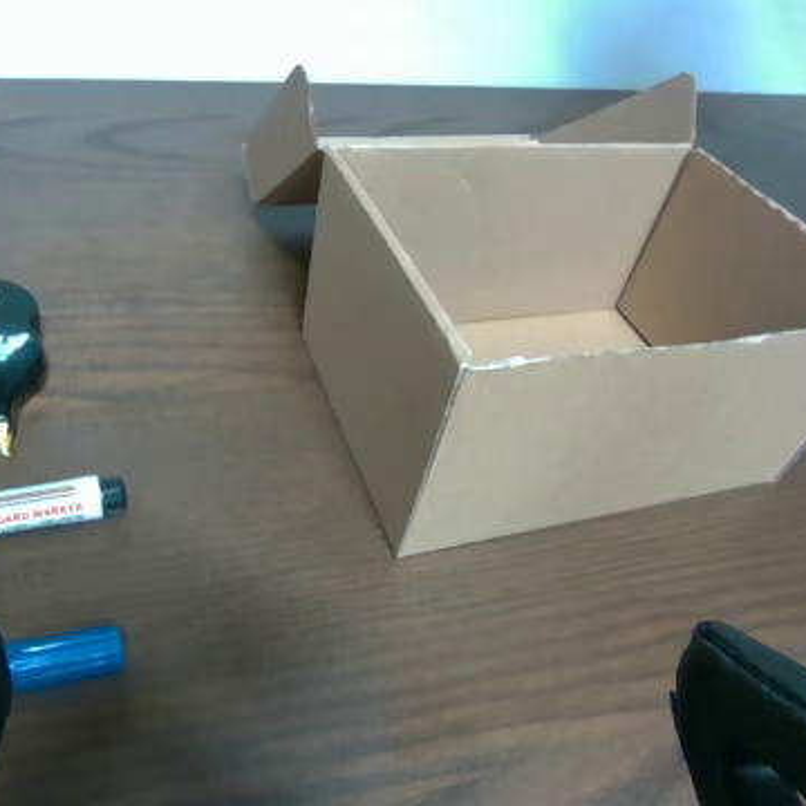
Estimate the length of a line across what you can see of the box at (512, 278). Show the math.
True span ≈ 21.7 cm
Opposite edges: (305, 321), (798, 220)
Span in pixels = √((798 - 305)² + (321 - 220)²) = 503 px
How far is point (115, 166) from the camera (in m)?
0.454
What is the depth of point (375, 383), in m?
0.275
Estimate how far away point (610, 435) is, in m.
0.264
